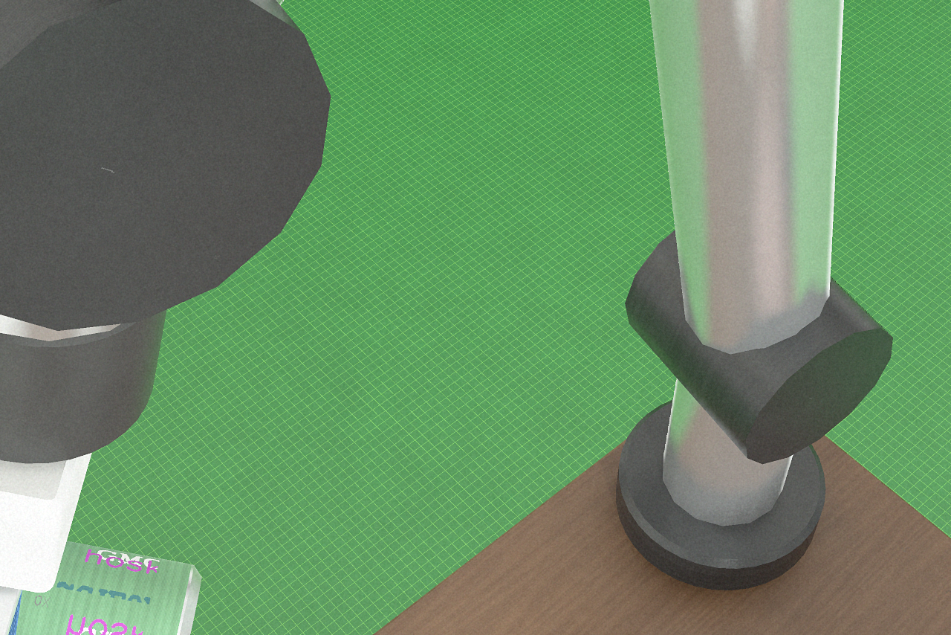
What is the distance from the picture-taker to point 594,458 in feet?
5.859

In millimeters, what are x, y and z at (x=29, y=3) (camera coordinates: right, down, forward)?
(-89, -63, 280)

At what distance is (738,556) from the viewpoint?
2.670 ft

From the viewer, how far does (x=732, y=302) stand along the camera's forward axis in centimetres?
65.2

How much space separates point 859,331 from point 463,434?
1.157 m

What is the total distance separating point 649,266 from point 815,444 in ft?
0.789

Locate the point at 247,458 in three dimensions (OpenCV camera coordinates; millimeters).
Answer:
(-292, 180, 1793)

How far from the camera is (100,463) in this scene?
5.877 ft

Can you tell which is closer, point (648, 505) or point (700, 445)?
point (700, 445)

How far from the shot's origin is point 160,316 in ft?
1.323

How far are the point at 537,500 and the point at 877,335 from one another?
1083 millimetres

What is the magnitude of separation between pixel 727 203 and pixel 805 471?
1.022 feet

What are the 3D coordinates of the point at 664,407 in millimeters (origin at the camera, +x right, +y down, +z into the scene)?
(118, 57, 879)

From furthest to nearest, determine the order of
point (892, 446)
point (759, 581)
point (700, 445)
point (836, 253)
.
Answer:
1. point (836, 253)
2. point (892, 446)
3. point (759, 581)
4. point (700, 445)

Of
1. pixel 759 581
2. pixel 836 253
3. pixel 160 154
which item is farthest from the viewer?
pixel 836 253

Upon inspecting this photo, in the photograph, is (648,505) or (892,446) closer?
(648,505)

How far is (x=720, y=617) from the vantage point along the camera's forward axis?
0.828 meters

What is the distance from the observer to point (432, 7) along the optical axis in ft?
7.672

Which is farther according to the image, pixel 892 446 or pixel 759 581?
pixel 892 446

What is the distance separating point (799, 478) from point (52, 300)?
60.5 cm

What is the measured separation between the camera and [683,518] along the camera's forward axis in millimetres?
830

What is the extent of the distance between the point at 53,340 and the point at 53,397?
2.4 centimetres

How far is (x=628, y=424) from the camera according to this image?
1.818 metres
